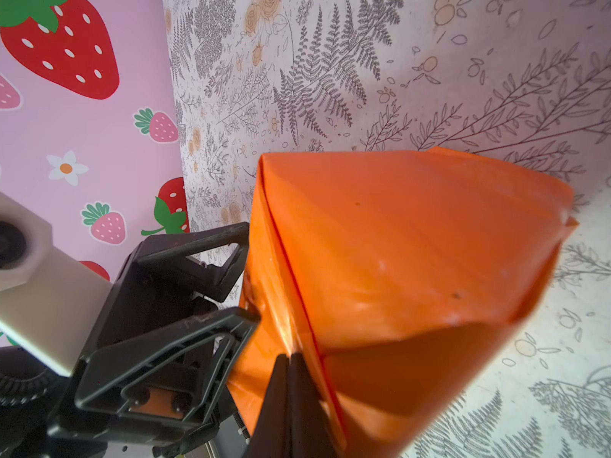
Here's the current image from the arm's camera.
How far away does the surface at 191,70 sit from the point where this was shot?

Approximately 44.7 centimetres.

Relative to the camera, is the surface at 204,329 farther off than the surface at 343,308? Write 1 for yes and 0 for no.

1

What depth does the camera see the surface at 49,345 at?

Approximately 11.9 centimetres.

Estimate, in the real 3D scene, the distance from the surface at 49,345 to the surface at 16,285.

Approximately 3.1 centimetres.

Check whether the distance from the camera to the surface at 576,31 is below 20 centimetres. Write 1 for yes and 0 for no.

1

